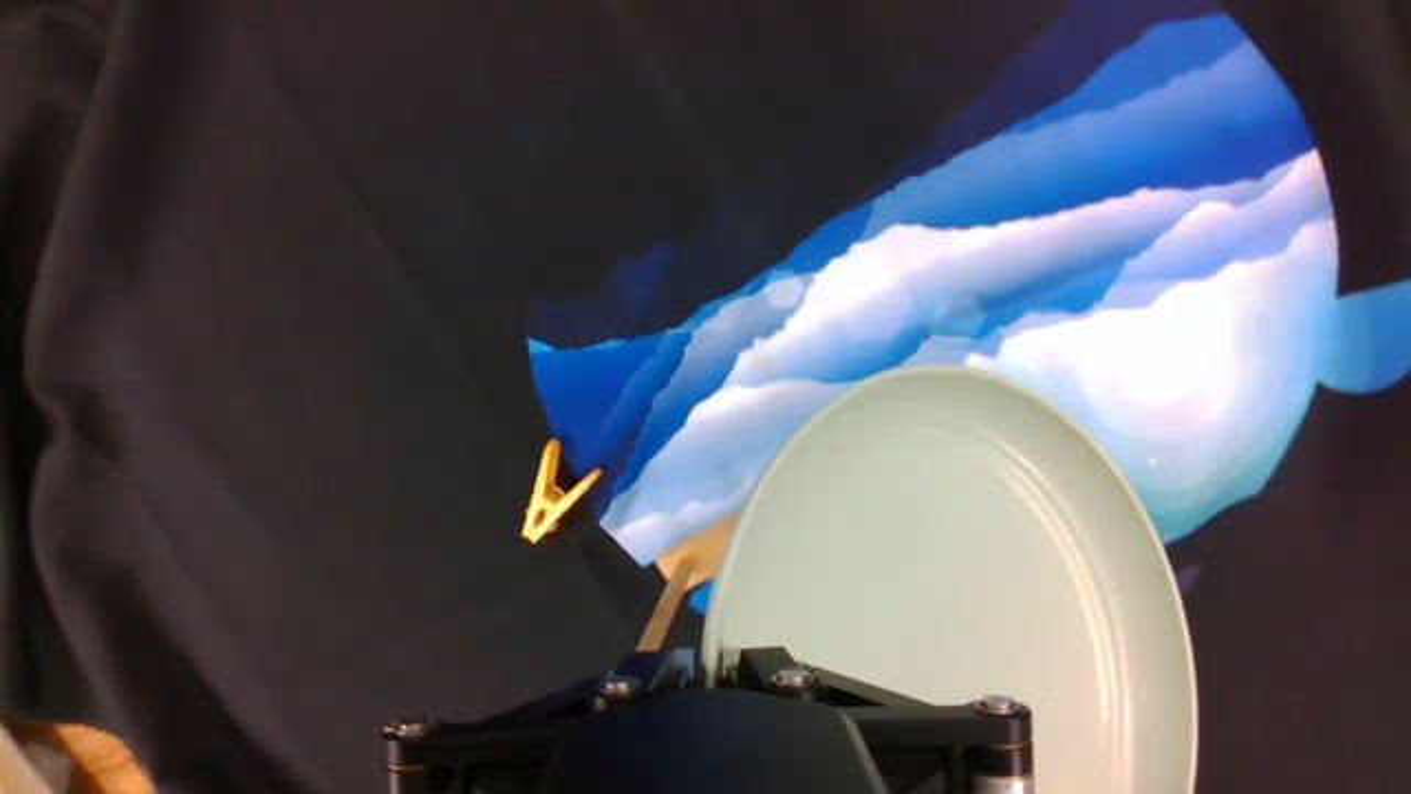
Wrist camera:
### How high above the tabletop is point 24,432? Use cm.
It's 1.5 centimetres up.

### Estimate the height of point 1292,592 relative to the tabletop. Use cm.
Its height is 0.0 centimetres.

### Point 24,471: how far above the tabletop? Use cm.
Its height is 1.7 centimetres.

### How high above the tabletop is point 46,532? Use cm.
It's 1.8 centimetres up.

